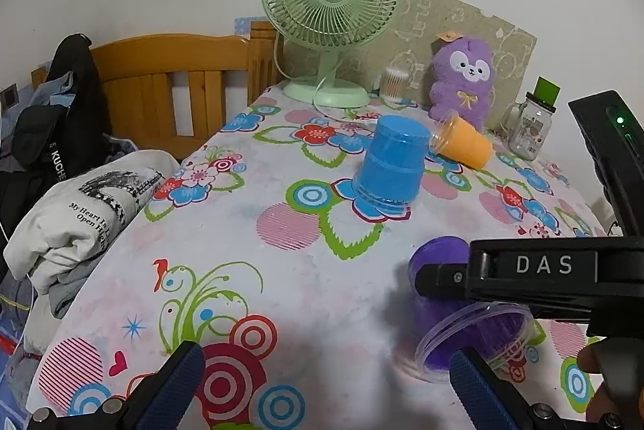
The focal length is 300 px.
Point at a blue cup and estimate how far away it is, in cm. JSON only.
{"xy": [390, 164], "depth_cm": 26.4}
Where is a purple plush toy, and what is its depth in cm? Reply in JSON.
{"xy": [462, 82], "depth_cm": 46.7}
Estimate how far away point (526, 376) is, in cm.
18.0
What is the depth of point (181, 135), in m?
0.723
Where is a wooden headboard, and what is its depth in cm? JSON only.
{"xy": [169, 87], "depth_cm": 60.7}
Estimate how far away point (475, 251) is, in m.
0.099
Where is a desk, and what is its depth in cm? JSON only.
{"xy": [323, 260], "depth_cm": 23.4}
